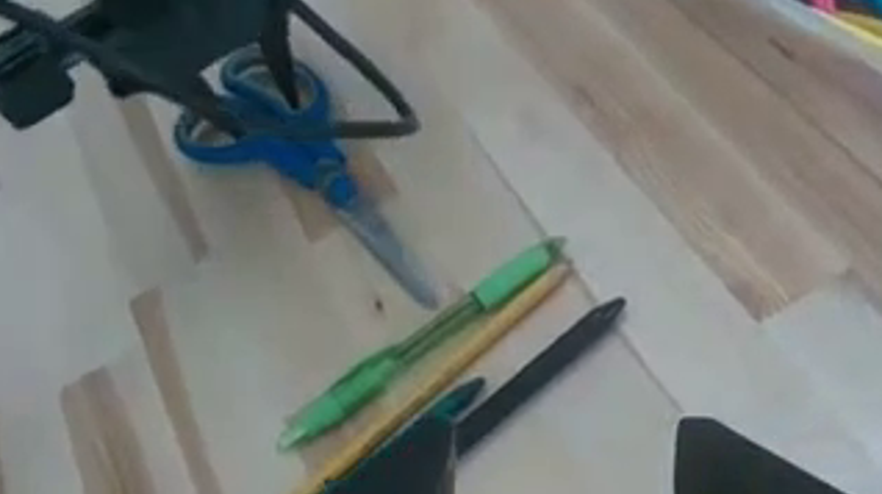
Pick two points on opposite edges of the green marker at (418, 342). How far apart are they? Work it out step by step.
Actual span ≈ 14.3 cm
Opposite edges: (277, 446), (558, 239)
Span in pixels = √((558 - 277)² + (446 - 239)²) = 349 px
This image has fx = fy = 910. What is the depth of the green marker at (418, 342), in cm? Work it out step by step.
Depth = focal length · actual span / span in pixels = 910 · 14.3 / 349 = 37.3 cm
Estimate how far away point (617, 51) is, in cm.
43.3
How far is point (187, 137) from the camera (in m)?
0.46
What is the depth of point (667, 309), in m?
0.36
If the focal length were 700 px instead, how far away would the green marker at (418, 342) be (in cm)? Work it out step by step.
Depth = focal length · actual span / span in pixels = 700 · 14.3 / 349 = 28.7 cm
